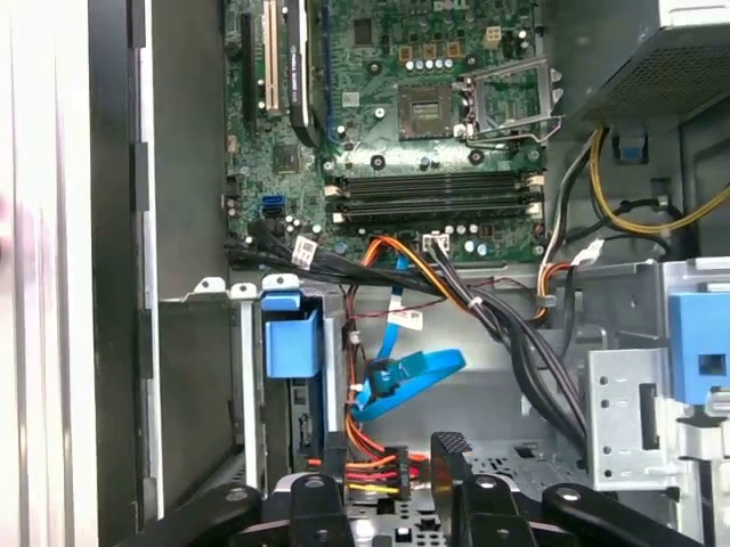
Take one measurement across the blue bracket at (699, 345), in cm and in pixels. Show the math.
Real size ≈ 4.5 cm
Opposite edges: (699, 293), (699, 403)
Size in pixels = 403 − 293 = 110 px
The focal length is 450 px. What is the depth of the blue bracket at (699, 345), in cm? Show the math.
Distance = focal length × real size ÷ size in pixels = 450 × 4.5 ÷ 110 = 18.4 cm
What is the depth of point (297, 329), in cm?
21.0
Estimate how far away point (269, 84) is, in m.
0.34
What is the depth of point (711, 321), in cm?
18.4
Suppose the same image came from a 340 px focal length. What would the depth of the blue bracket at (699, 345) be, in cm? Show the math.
Distance = focal length × real size ÷ size in pixels = 340 × 4.5 ÷ 110 = 13.9 cm
